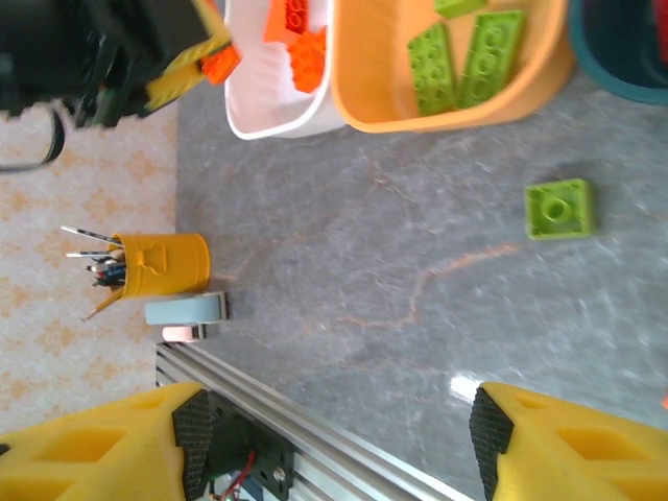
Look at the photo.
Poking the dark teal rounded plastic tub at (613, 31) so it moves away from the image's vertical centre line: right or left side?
left
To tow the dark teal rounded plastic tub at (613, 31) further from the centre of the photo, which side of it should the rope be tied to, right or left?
right
